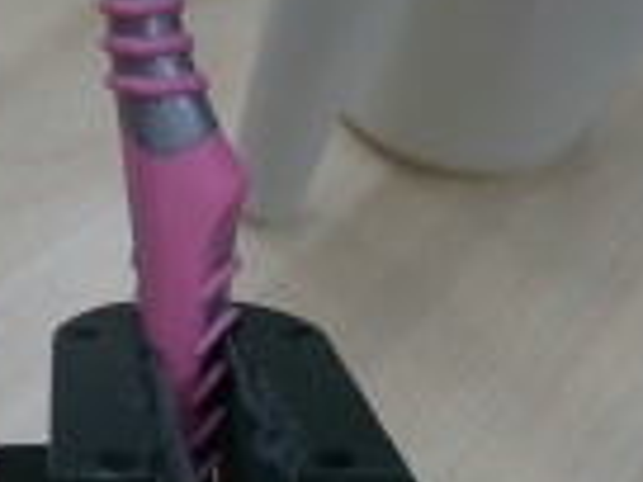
distance from the surface at (x=404, y=252) to the surface at (x=380, y=366) is roughly 3.0 cm
The estimated depth of the surface at (x=564, y=375) from the camera is 22.7 cm.
A straight line from the surface at (x=498, y=68) to the surface at (x=26, y=63) would be 10.5 cm long.
